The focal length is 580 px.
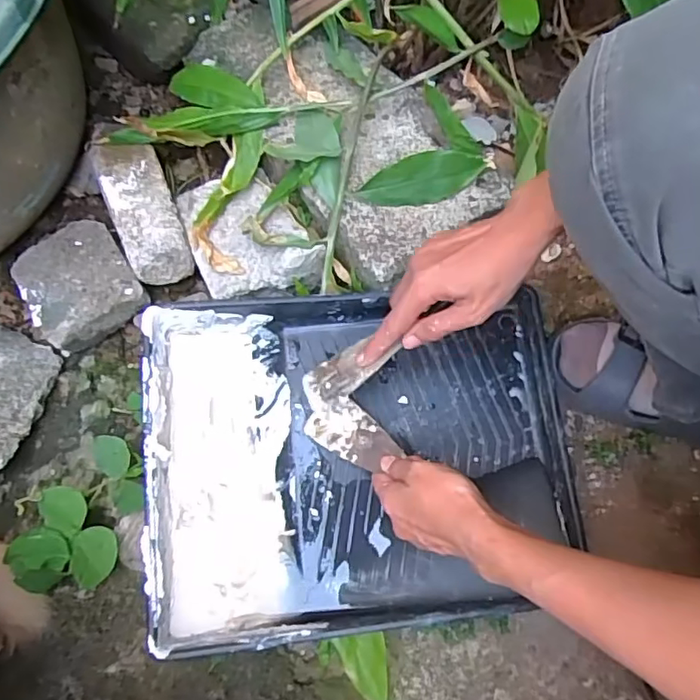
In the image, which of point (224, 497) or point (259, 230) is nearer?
point (224, 497)

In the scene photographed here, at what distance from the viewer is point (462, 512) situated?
0.395 meters

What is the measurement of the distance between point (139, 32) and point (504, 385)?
22.37 inches

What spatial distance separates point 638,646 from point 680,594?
0.032 metres

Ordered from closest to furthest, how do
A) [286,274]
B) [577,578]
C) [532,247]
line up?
[577,578] → [532,247] → [286,274]

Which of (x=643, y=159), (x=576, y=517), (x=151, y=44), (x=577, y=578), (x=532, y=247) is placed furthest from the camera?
(x=151, y=44)

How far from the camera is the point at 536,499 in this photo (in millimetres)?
515

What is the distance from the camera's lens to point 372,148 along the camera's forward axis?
0.587 m

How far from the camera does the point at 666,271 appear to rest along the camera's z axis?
26.2cm

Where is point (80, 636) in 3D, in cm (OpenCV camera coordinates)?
(-23.2, 24.7, 50.0)

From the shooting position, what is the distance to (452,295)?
41.7 centimetres

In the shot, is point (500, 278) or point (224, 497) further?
point (224, 497)

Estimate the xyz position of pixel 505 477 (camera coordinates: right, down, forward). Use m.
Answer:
(0.141, 0.115, 0.523)

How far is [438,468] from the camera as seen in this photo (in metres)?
0.428

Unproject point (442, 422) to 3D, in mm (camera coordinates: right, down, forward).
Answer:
(85, 67, 533)

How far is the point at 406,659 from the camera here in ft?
1.629

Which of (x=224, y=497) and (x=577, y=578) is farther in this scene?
(x=224, y=497)

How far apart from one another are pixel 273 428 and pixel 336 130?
30.1cm

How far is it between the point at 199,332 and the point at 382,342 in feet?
0.639

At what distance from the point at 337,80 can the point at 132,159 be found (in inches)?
9.25

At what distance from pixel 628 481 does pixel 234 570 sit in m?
0.370

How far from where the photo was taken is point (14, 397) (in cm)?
56.6

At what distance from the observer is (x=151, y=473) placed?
0.458 meters
